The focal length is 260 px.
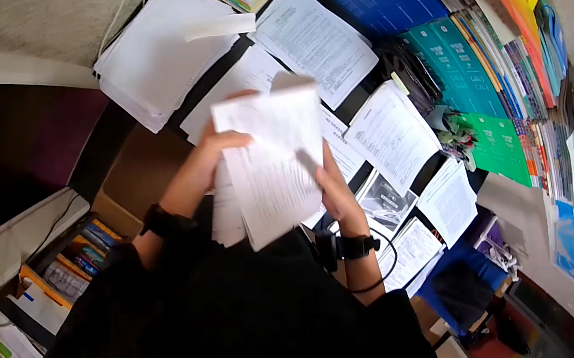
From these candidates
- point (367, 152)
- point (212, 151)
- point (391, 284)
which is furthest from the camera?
point (391, 284)

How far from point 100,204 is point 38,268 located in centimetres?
66.3

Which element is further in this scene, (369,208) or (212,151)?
(369,208)

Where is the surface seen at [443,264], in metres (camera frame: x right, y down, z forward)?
(0.906, 0.470, 1.238)

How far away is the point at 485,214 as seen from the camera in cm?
135.2

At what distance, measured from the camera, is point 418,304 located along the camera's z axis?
191.9 centimetres

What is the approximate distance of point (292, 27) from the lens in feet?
2.007

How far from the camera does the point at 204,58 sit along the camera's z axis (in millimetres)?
566

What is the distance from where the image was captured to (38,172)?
0.968 metres

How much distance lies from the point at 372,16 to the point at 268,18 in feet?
0.913

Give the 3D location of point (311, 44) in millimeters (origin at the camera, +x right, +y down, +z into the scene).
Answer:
(78, -355, 634)

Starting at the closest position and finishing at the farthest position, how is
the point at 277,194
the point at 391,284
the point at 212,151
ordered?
the point at 212,151, the point at 277,194, the point at 391,284

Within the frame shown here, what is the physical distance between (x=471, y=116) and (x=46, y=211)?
185.3 cm

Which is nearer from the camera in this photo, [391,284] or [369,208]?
[369,208]

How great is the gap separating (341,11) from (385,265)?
0.834m

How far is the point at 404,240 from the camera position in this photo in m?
0.847

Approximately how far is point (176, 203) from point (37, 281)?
91.3 cm

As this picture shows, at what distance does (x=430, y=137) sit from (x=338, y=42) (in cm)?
40.3

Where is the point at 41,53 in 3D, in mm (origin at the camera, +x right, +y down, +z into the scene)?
(-479, -263, 306)

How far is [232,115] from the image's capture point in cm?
30.7

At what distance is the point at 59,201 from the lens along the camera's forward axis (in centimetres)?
105.9

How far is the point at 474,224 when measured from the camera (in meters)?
1.318
